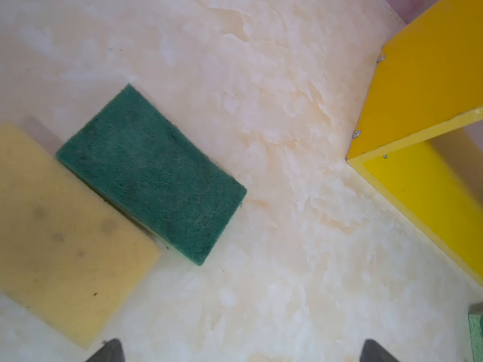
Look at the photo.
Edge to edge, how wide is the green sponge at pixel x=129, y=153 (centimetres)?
7 cm, roughly.
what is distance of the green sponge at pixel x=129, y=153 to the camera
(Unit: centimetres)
17 cm from the camera.
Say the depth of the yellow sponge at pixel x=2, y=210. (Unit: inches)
Approximately 5 in.
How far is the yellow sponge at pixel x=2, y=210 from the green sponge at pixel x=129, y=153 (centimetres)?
approx 7 cm
